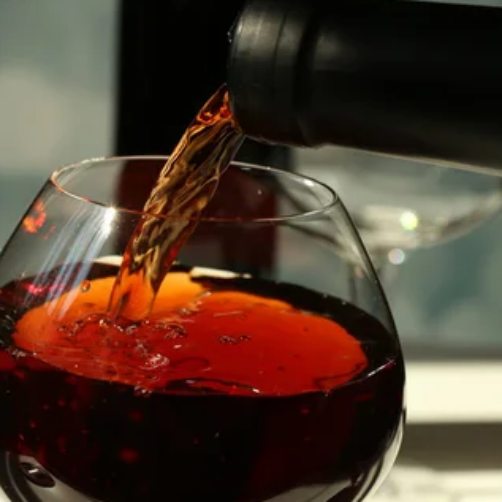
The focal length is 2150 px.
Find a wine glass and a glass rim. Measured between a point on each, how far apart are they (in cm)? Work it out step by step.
Wine glass: pixel (184, 391), depth: about 46.2 cm
Glass rim: pixel (209, 220), depth: about 47.2 cm
Gap in the image plane: about 3.8 cm
Depth gap = 47.2 - 46.2 = 1.0 cm
Total distance = sqrt(gap in the image plane^2 + depth gap^2) = sqrt(3.8^2 + 1.0^2) = 3.9 cm
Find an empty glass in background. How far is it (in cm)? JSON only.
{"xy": [391, 241], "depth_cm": 73.0}
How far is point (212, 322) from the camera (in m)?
0.509
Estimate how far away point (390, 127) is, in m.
0.443
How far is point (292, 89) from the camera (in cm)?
44.1
